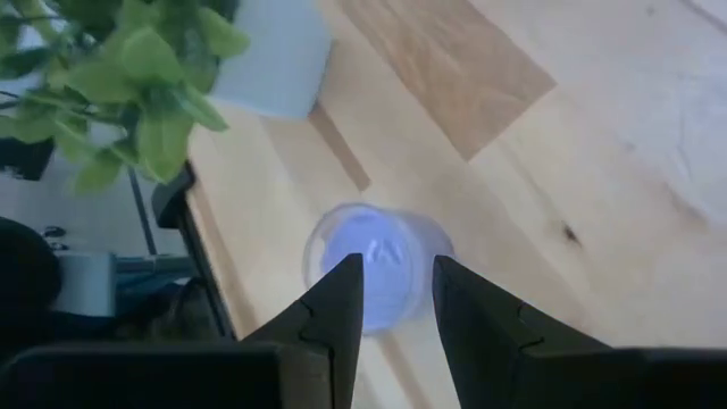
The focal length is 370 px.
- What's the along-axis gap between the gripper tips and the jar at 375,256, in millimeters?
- ~28 mm.
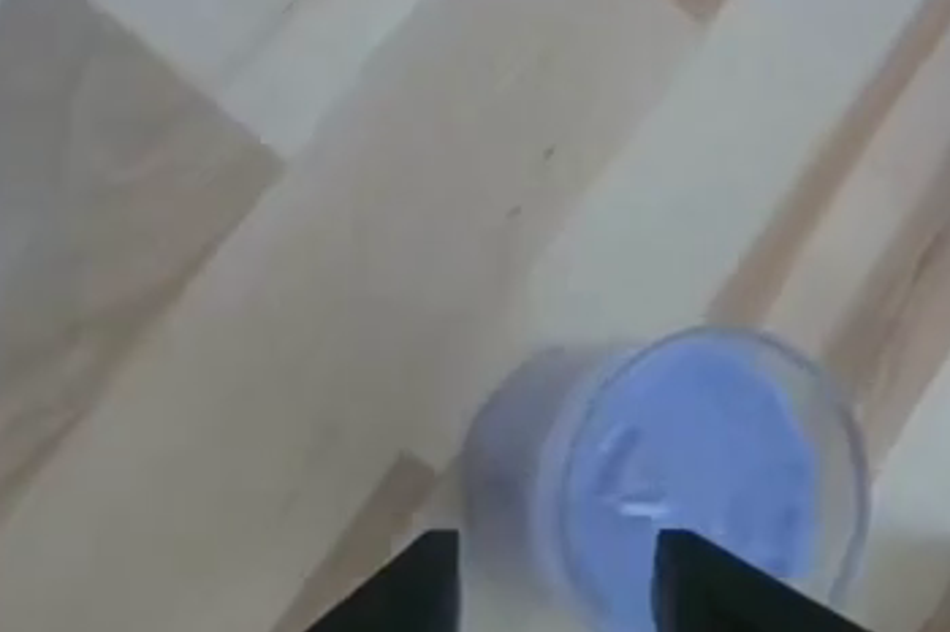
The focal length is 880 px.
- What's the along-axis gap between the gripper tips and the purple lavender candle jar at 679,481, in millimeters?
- ~29 mm.
